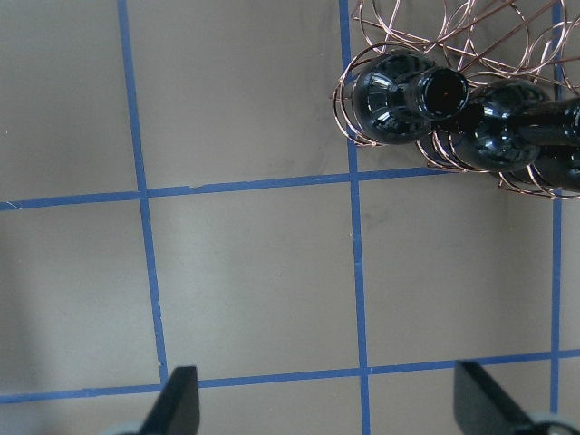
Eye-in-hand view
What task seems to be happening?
The gripper may be about to handle bottles in a wire rack, but its open fingers hold nothing visible, so the exact task is unclear.
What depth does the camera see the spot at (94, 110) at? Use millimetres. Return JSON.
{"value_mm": 470}
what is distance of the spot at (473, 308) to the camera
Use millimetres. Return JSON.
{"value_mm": 506}
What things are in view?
Dark bottles, a copper-coloured wire rack, a grey surface with blue grid lines, and dark gripper fingers.
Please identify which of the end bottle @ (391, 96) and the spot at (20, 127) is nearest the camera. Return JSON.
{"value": "end bottle @ (391, 96)"}
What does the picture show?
Dark bottles sit in a copper-coloured wire rack at the top right of a grey surface marked with a grid of blue lines, with dark gripper fingers at the bottom edge.
